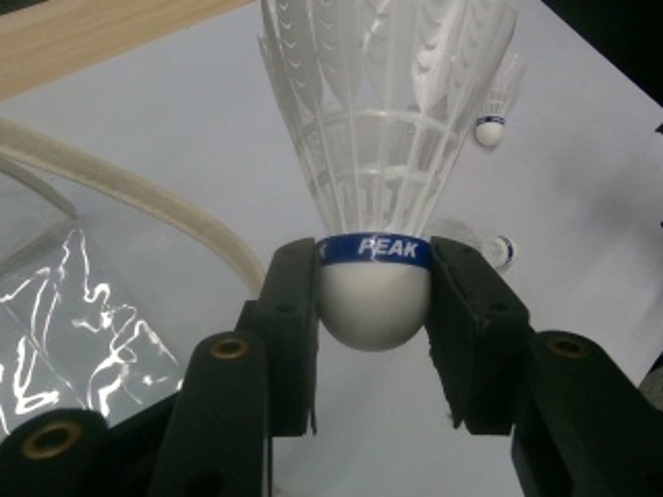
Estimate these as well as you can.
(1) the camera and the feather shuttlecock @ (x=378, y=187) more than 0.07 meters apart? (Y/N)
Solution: Y
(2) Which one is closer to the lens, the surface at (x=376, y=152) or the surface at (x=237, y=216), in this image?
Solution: the surface at (x=376, y=152)
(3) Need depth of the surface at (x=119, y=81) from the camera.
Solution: 0.374 meters
